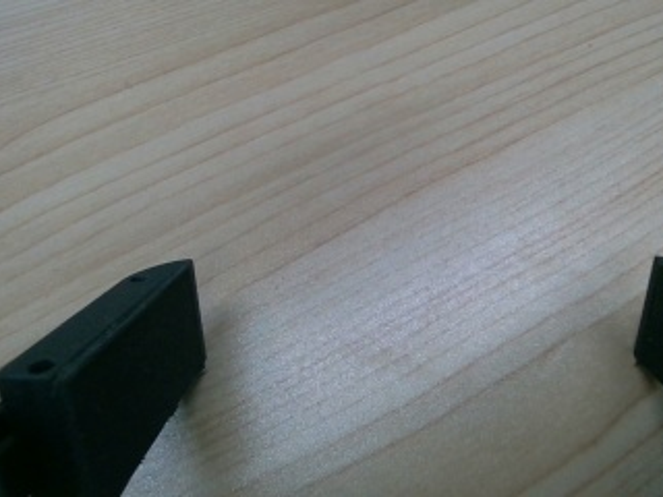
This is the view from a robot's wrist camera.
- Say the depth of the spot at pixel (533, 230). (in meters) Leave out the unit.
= 0.136
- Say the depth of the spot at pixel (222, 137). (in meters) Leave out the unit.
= 0.162
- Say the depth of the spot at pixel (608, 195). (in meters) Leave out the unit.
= 0.140
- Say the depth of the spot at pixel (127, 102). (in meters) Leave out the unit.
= 0.173
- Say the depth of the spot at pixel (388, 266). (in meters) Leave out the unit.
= 0.134
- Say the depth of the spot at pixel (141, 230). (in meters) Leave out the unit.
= 0.147
